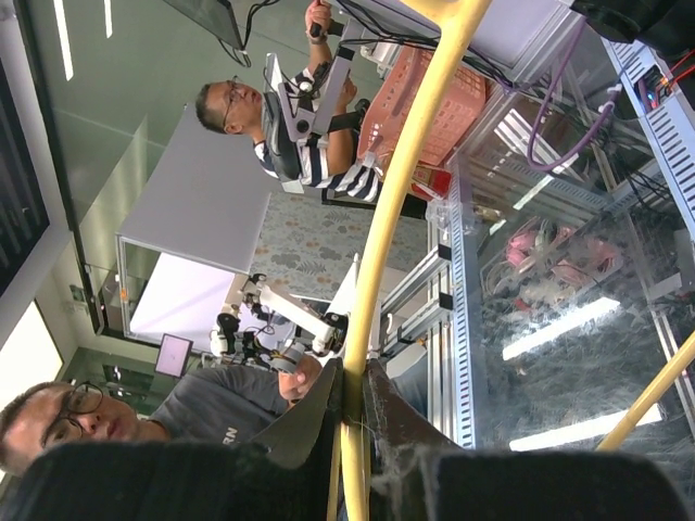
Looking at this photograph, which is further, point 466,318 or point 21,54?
point 21,54

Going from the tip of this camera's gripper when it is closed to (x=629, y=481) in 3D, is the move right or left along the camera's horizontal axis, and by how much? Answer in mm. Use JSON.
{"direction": "right", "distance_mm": 21}

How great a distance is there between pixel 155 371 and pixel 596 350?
3240mm

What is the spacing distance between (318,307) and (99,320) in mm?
3409

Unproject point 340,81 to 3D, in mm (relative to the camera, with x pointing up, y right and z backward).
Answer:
(343, -21, -789)

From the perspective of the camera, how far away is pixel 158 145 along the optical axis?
311.1 centimetres

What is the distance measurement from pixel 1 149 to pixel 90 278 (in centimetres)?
166.0

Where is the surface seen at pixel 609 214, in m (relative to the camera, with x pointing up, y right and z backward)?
(0.059, 0.299, -0.487)

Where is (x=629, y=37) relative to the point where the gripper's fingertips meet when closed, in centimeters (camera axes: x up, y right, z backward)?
(24.4, 27.5, -26.5)

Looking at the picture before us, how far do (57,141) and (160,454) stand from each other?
3891 mm

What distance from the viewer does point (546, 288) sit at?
1.807 feet

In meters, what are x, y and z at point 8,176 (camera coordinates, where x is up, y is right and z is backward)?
(0.644, -2.480, -3.026)

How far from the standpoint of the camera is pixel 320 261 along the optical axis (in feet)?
7.693

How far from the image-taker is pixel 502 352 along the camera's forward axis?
23.51 inches

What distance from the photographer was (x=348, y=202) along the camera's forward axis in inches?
87.85

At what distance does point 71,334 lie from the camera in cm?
455.6

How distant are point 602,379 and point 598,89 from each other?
0.387 meters

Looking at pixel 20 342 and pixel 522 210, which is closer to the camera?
pixel 522 210

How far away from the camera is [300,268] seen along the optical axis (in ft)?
7.484

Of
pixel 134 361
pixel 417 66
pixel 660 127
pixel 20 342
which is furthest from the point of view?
pixel 134 361

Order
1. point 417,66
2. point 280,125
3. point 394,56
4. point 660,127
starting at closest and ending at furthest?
1. point 660,127
2. point 280,125
3. point 417,66
4. point 394,56

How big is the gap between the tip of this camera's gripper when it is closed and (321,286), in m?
2.103

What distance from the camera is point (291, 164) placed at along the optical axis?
63.1cm

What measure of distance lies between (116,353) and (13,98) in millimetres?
2722

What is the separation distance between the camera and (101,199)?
3.534 meters

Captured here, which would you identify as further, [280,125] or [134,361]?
[134,361]

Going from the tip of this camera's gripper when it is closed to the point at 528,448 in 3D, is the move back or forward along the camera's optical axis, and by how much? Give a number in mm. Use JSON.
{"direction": "back", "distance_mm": 118}
